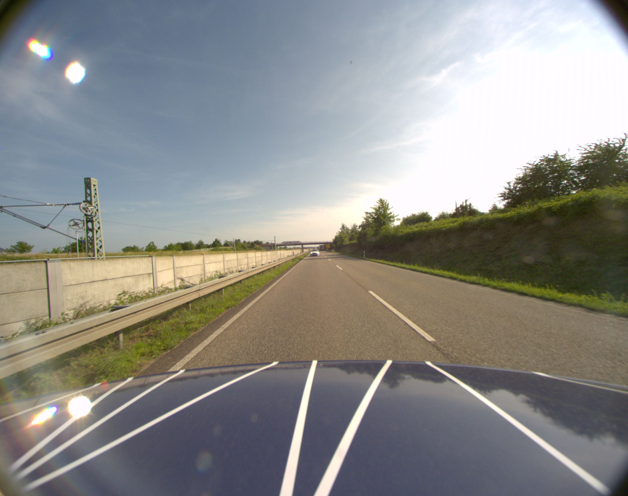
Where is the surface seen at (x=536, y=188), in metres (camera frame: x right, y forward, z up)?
(29.36, 29.22, 8.23)

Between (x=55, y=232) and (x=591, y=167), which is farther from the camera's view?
(x=591, y=167)

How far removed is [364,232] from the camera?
1828 inches

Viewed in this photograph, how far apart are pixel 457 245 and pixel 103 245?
2244cm

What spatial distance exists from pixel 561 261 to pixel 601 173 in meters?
24.9

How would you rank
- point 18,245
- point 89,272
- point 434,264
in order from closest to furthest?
1. point 89,272
2. point 434,264
3. point 18,245

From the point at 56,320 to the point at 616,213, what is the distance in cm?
2226

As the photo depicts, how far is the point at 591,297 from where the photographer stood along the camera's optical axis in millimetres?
6573

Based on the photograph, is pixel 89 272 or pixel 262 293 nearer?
pixel 262 293

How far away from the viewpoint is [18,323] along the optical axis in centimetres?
759

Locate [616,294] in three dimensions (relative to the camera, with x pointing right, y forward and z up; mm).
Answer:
(8461, 6204, -1246)

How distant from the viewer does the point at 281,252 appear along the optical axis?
63163 millimetres

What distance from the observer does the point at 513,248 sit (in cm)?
1140

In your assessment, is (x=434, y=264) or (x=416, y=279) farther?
(x=434, y=264)

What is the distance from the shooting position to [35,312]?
7971mm

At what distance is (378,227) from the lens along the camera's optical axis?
119 feet

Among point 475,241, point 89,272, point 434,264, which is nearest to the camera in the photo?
point 89,272

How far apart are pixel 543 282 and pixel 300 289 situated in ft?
30.1

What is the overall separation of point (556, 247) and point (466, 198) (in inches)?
2040

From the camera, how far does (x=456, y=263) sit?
45.8ft

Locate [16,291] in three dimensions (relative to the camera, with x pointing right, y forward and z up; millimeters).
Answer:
(-10273, 7594, -1424)

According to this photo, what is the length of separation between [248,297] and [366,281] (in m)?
5.37

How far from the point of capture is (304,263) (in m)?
24.7
